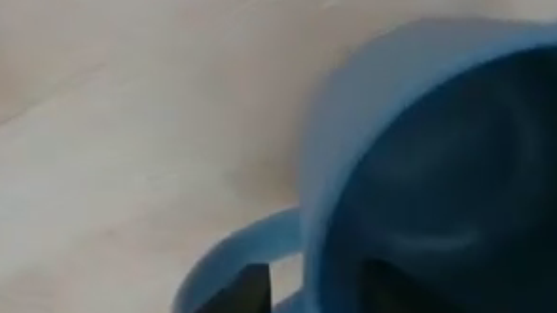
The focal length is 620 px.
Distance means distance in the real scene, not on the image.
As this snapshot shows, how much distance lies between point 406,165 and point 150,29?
3.48 inches

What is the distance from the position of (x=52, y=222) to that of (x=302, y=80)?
0.10 metres

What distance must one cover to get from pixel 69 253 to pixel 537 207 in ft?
0.50

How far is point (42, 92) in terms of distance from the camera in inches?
7.52

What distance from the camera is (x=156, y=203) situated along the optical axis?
202 millimetres

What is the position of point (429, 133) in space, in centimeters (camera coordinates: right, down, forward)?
(4.5, -0.7, 18.8)

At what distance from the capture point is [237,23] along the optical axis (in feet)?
0.61

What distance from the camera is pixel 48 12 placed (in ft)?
0.60

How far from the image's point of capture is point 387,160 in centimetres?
19.0

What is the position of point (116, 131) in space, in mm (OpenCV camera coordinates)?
(-52, -8, 195)

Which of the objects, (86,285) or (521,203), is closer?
(521,203)

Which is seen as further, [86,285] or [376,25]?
[86,285]

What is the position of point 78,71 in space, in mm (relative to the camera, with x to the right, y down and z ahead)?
(-63, -27, 189)

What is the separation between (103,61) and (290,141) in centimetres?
6.4

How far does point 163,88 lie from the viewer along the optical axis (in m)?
0.19

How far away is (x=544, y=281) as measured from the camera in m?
0.17

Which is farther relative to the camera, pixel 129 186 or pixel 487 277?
pixel 129 186

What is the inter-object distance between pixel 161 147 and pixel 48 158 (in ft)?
0.12

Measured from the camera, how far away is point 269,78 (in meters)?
0.19

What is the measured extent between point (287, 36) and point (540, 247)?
95mm

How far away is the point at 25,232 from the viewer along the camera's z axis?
0.20m
